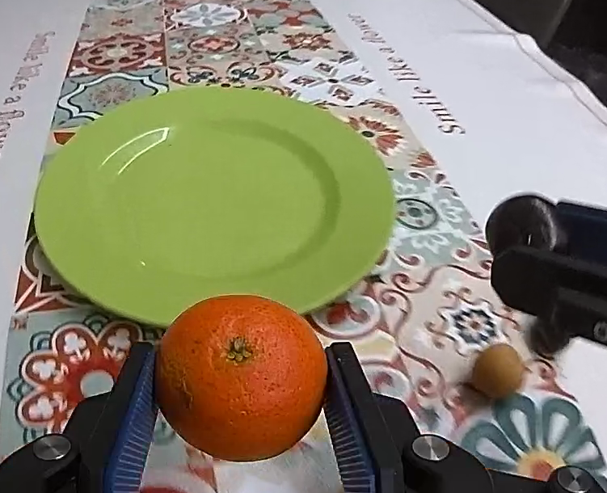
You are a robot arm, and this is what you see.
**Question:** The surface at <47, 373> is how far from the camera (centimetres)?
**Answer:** Around 21.5cm

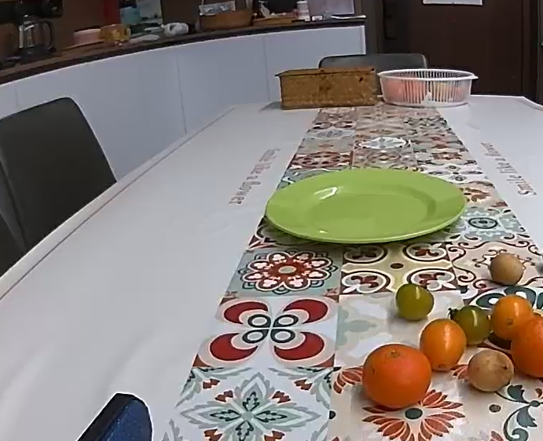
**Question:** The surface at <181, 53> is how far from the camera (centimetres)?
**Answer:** Around 224.0cm

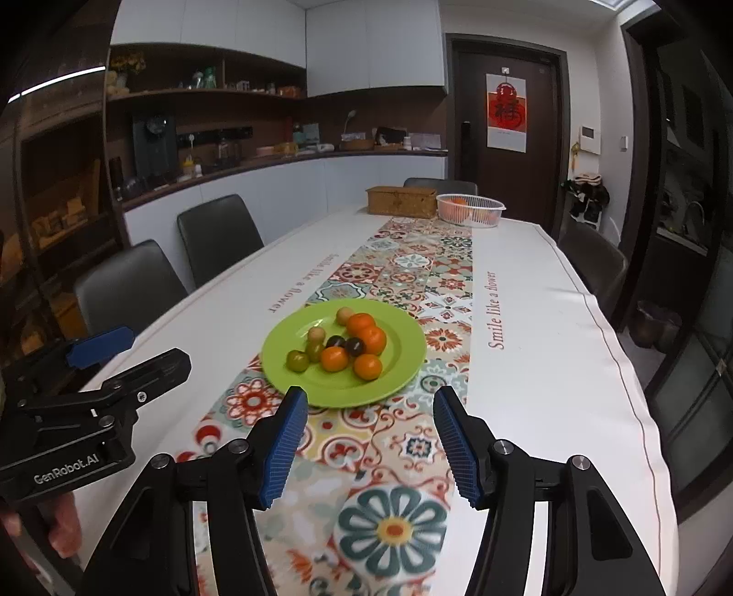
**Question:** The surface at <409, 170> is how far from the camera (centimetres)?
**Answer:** Around 179.5cm

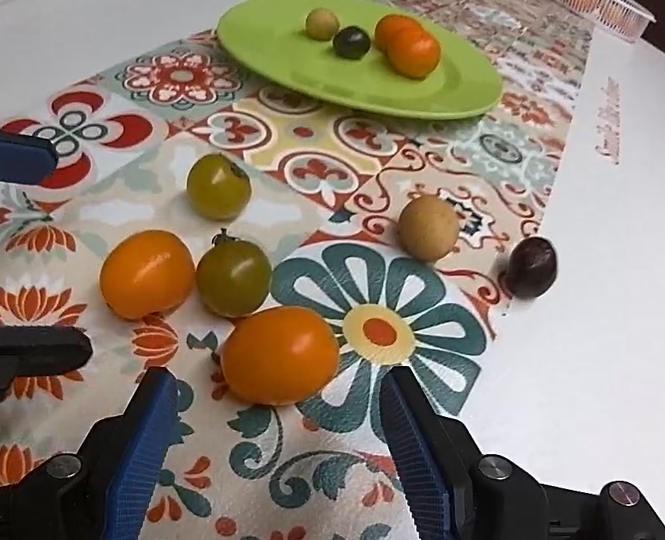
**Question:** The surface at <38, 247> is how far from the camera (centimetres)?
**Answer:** Around 17.4cm

